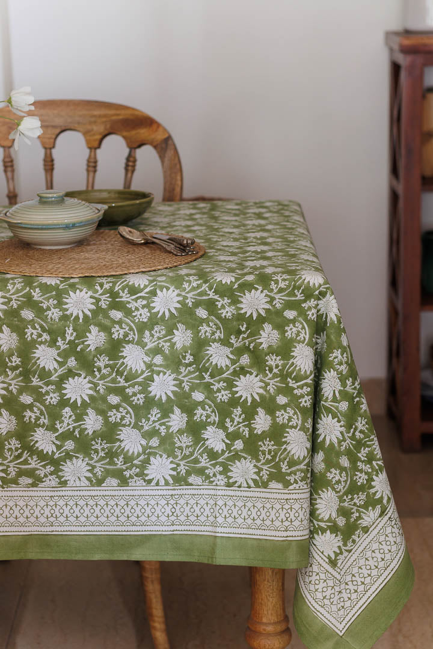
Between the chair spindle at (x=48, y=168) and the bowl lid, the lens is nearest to the bowl lid.
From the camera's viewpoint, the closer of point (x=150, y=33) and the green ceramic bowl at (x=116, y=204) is the green ceramic bowl at (x=116, y=204).
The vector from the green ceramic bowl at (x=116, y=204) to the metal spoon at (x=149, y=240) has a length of 0.21 meters.
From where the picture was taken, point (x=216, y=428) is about 2.00 meters away.
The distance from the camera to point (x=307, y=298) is 1.97 meters.
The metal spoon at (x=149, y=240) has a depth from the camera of 2.22 meters.
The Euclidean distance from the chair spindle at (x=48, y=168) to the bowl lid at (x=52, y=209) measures 0.83 meters.
